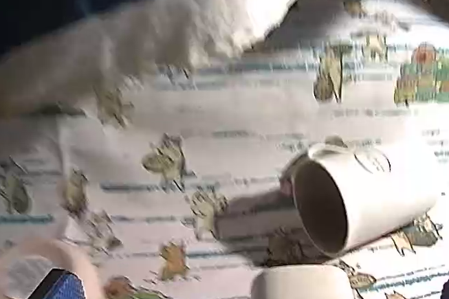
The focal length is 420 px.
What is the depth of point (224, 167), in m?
0.39
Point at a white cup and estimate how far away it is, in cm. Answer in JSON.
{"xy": [351, 196], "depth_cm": 30.2}
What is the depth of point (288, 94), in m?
0.37
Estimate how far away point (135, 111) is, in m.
0.35
